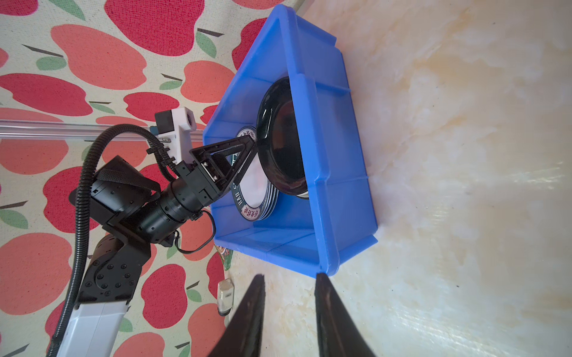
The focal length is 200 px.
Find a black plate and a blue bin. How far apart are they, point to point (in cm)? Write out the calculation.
Black plate: at (277, 129), depth ~ 31.9 cm
Blue bin: at (338, 210), depth ~ 18.6 cm
Difference in the image plane ~ 11.6 cm
Depth difference = 31.9 - 18.6 = 13.3 cm
Straight-line distance = sqrt(difference in the image plane**2 + depth difference**2) = sqrt(11.6**2 + 13.3**2) = 17.6 cm
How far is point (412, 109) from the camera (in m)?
0.19
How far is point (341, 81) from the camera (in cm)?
23.9
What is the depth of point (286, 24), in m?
0.19
